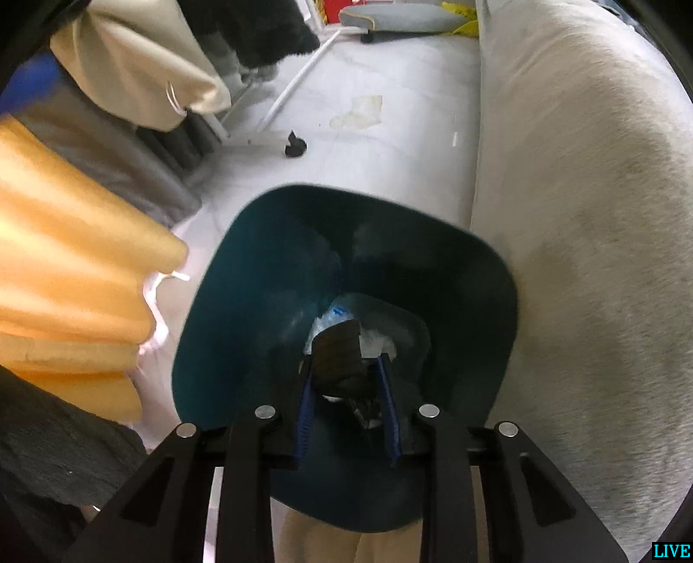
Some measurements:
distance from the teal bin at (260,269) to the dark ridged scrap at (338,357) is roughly six inches
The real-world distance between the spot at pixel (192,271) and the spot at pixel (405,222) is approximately twenty-one inches.
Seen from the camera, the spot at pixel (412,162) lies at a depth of nineteen inches.
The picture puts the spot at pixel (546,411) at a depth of three inches.
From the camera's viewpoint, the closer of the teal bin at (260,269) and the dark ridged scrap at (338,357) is the dark ridged scrap.
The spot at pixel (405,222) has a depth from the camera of seven inches.
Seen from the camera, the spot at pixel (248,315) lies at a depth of ten inches.
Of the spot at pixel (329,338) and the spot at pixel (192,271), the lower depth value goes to the spot at pixel (329,338).
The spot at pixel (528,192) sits six inches from the camera.
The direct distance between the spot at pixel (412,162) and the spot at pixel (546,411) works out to twenty-one inches.
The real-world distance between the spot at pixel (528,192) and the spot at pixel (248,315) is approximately eleven inches.
